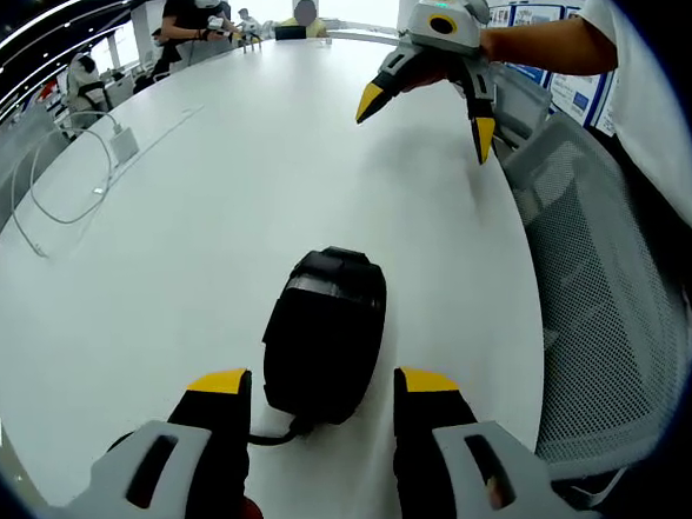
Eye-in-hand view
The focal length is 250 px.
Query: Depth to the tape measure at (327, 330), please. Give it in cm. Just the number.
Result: 8.8
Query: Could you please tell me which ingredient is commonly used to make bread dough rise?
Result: Yeast
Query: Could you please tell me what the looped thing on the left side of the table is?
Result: It is a white cable.
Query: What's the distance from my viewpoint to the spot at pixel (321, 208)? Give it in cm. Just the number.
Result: 23.7
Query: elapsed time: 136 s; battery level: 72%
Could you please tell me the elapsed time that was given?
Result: 136 s
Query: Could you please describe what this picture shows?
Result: A wide-angle view from a gripper with yellow-tipped fingers shows a black object on a long white table, with another similar gripper, chairs and people around it.
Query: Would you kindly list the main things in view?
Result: Black object, white table, grippers, white cable, mesh chairs, people
